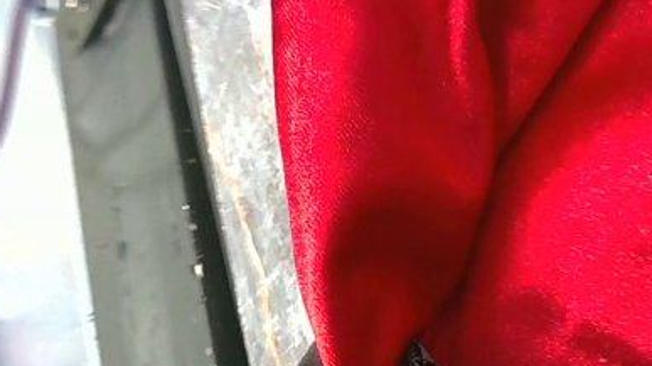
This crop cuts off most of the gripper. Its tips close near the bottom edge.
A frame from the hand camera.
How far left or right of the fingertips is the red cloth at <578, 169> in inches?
For the red cloth at <578, 169>: 1.5 inches to the right.
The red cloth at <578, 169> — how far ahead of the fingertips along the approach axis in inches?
0.4 inches in the pointing direction.
